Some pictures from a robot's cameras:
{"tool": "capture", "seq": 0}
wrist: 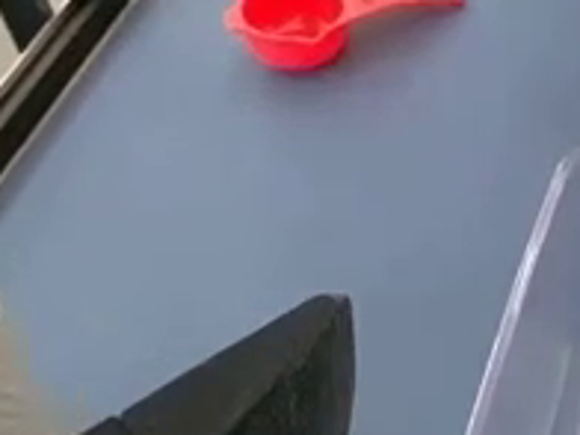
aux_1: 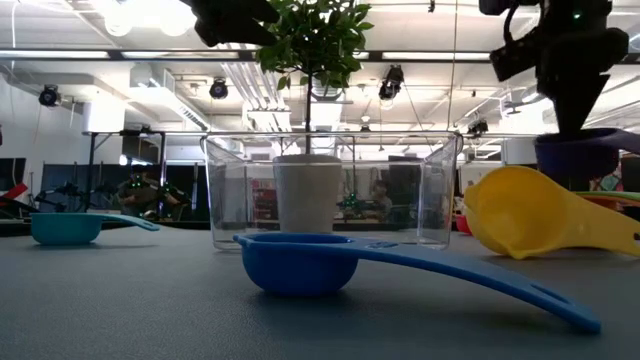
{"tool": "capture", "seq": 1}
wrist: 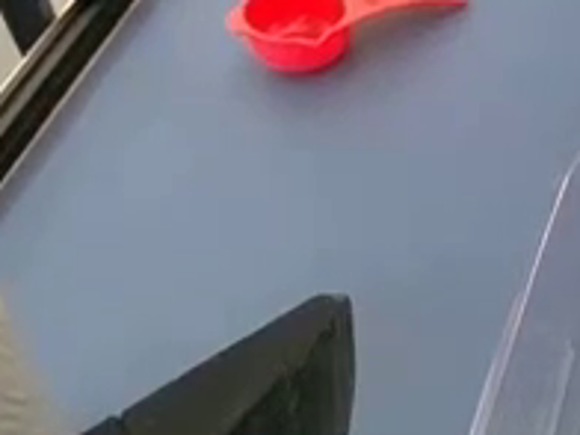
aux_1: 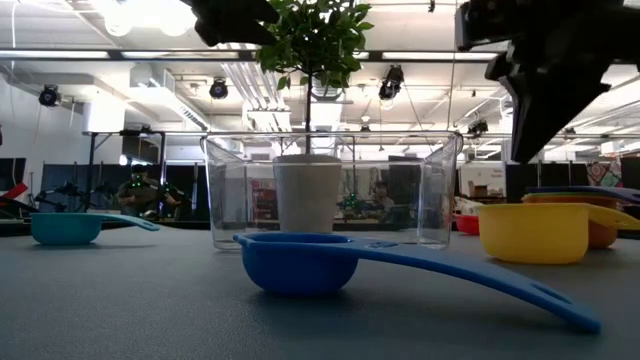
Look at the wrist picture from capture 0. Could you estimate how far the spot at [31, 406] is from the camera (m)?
roughly 0.321 m
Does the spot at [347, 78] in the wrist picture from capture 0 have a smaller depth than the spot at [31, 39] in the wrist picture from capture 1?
yes
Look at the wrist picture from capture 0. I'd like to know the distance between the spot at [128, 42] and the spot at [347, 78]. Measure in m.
roughly 0.141 m
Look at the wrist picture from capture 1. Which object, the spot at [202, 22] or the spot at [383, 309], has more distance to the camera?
the spot at [202, 22]
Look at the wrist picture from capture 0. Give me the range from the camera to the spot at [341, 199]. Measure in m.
roughly 0.473 m
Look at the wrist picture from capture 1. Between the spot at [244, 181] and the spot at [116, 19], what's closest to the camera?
the spot at [244, 181]
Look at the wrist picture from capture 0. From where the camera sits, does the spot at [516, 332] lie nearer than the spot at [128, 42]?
yes
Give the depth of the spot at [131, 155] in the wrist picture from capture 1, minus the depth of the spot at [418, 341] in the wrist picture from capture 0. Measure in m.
0.120 m
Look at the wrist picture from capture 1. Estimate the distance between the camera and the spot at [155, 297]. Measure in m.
roughly 0.461 m
